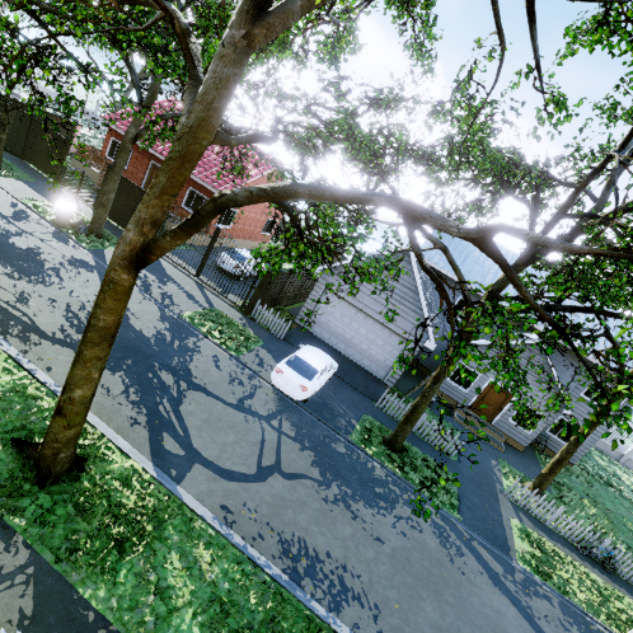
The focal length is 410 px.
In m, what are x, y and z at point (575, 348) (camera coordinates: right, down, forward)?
(3.32, 0.44, 5.43)

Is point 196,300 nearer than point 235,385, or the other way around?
point 235,385

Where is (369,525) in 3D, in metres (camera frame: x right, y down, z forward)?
(1.46, 5.92, 11.17)

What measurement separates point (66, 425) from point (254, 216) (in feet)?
84.8

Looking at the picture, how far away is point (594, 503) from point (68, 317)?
2680 centimetres

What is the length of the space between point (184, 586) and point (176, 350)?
27.7 feet

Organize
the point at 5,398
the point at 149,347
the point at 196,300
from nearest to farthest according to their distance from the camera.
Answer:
the point at 5,398 → the point at 149,347 → the point at 196,300

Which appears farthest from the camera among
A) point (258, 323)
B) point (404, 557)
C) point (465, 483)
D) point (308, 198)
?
point (258, 323)

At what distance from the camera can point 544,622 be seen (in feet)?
37.8

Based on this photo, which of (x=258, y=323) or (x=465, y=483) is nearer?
(x=465, y=483)

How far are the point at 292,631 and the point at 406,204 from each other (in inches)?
306

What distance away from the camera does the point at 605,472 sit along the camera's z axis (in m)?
29.7

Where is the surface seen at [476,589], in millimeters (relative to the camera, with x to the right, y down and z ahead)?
(4468, 7707, 11194)

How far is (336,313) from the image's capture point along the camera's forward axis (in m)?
20.8

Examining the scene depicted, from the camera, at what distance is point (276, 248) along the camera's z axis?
886cm

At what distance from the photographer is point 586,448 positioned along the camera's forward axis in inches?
992

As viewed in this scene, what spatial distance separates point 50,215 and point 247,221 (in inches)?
552

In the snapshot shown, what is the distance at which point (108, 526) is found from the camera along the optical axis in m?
7.09

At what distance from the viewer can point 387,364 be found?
20.3 metres

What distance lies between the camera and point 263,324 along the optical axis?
65.4 feet

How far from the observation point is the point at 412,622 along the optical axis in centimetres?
899

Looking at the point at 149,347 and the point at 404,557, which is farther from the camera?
the point at 149,347

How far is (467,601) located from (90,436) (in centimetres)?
1048
